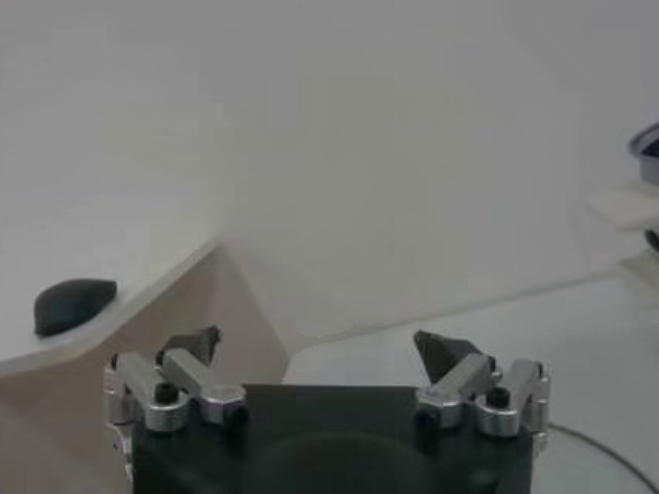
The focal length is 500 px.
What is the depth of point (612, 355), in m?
0.509
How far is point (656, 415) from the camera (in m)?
0.415
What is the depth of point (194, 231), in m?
0.756
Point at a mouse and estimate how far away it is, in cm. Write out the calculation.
Pixel: (74, 299)
Endpoints: (33, 316), (116, 288)
Apparent span = √((116 − 33)² + (316 − 288)²) = 88 px
True span ≈ 8.5 cm
Distance from the camera = focal length × true span / apparent span = 500 × 8.5 / 88 = 48.3 cm
